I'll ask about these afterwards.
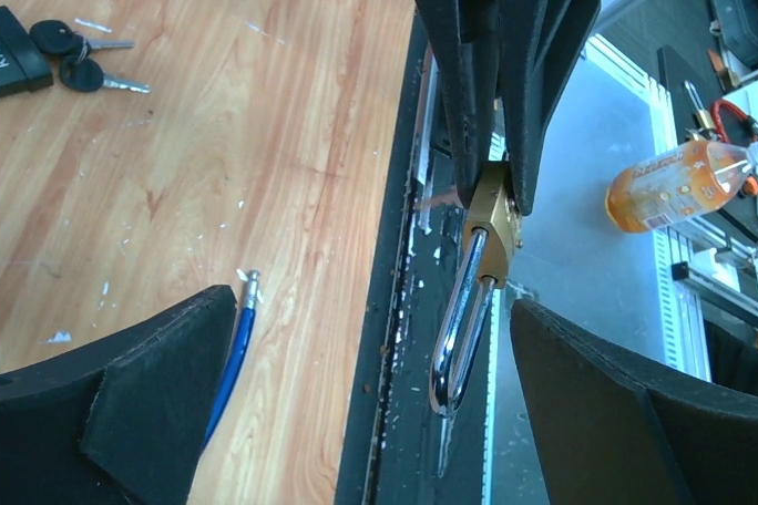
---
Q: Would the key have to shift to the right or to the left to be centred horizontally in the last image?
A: Right.
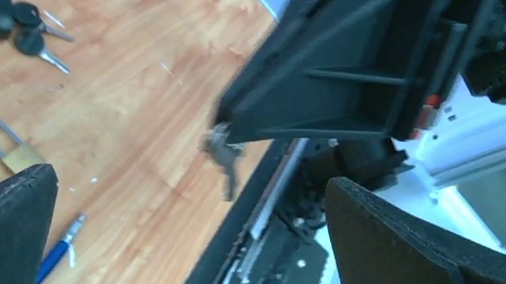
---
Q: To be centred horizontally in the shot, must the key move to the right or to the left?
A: Right.
